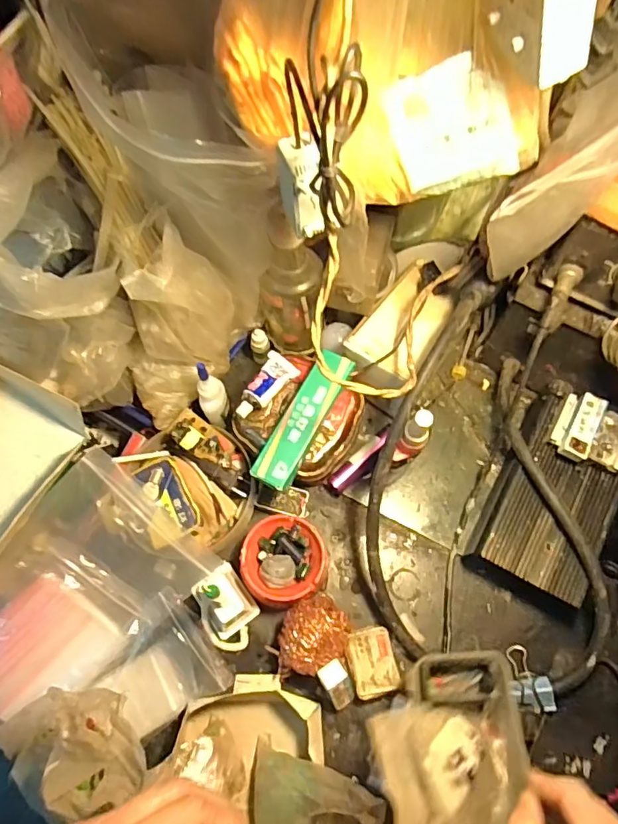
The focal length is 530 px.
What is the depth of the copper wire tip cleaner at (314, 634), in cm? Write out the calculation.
Opposite edges: (315, 592), (315, 677)
Actual span ≈ 7.8 cm
Span in pixels = 677 - 592 = 85 px
Depth = focal length · actual span / span in pixels = 530 · 7.8 / 85 = 48.6 cm
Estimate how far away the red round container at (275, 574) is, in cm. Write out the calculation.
Opposite edges: (282, 514), (282, 608)
Actual span ≈ 9.1 cm
Span in pixels = 608 - 514 = 94 px
Depth = focal length · actual span / span in pixels = 530 · 9.1 / 94 = 51.3 cm
